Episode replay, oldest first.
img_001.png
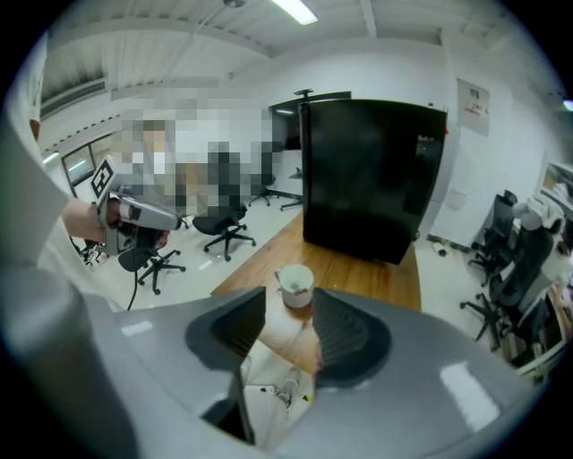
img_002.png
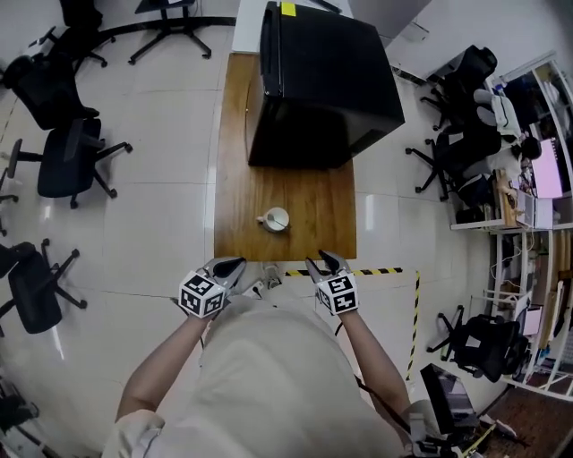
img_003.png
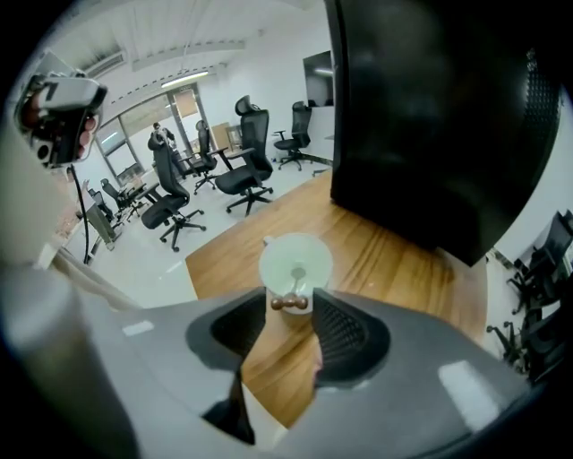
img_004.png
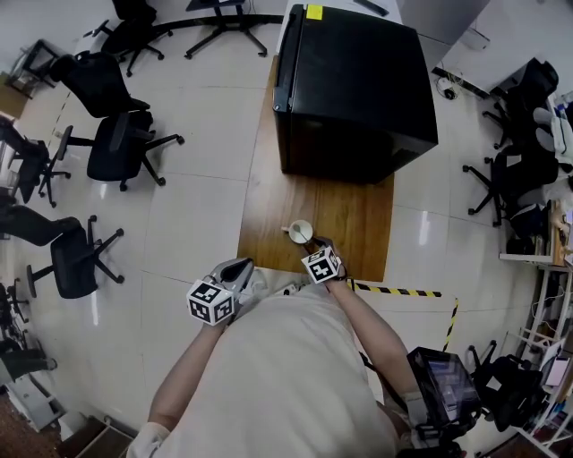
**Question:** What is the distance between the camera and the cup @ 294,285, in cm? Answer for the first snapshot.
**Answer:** 29.4 centimeters.

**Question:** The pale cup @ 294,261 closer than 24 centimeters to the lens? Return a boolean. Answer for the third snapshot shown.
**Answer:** True

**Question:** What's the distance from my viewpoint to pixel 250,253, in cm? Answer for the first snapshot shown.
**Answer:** 152.0 centimeters.

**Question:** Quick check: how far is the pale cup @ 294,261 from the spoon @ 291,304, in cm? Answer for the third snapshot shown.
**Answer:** 5.3 centimeters.

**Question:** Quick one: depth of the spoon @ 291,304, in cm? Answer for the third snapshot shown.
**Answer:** 9.5 centimeters.

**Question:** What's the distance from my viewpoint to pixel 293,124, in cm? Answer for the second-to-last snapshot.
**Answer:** 203.6 centimeters.

